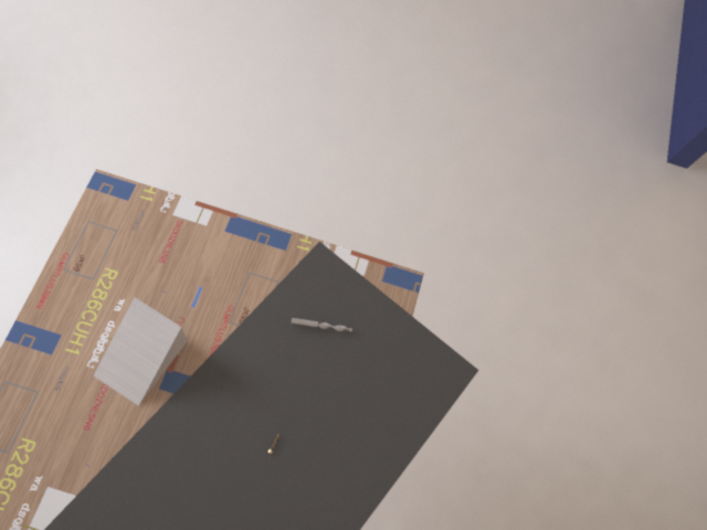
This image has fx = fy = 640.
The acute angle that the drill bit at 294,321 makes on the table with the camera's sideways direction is 7 degrees.
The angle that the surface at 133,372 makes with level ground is 32 degrees.
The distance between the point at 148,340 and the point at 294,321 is 0.229 m.
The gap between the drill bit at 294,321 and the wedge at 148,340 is 0.168 m.
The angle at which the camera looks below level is 67 degrees.
